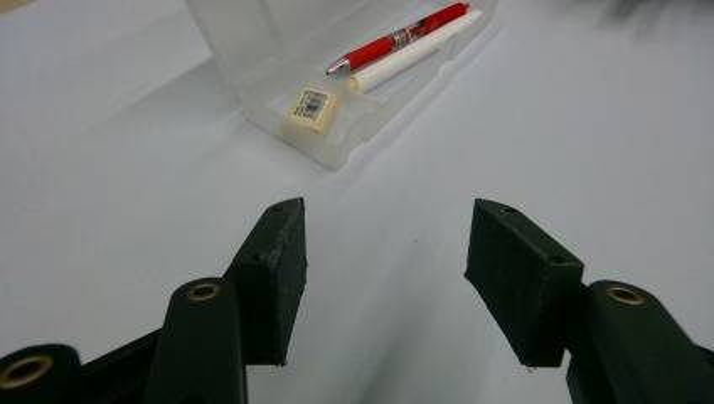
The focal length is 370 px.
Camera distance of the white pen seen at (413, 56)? It's roughly 24.5 cm from the lens.
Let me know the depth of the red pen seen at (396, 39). 25.5 cm or so.
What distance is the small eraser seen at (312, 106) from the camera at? It's roughly 20.4 cm from the lens.
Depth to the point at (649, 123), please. I'd estimate 23.2 cm.
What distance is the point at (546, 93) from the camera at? I'd estimate 24.6 cm.
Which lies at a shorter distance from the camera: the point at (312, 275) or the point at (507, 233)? It looks like the point at (507, 233) is nearer.
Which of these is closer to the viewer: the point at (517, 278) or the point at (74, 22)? the point at (517, 278)
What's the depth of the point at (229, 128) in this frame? About 21.2 cm.
